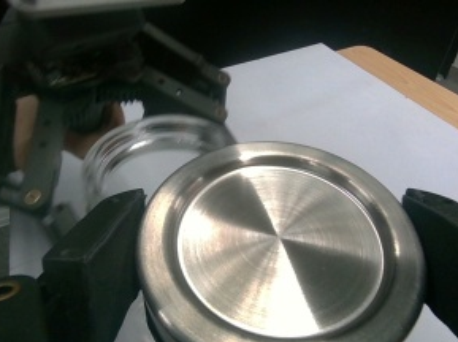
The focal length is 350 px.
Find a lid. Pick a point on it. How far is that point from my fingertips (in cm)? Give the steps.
Where the fingertips would meet: at (269, 209), depth: about 11.2 cm
Lid: at (279, 254), depth: about 7.8 cm
Forward = object depth - fingertip depth = 7.8 - 11.2 = -3.4 cm
Right of the fingertips: about 0.0 cm
Down from the fingertips: about 0.8 cm
Distance = sqrt(forward^2 + right^2 + down^2) = sqrt((-3.4)^2 + 0.0^2 + 0.8^2) = 3.5 cm
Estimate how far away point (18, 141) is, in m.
0.16
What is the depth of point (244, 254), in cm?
7.8
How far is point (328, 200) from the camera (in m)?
0.09
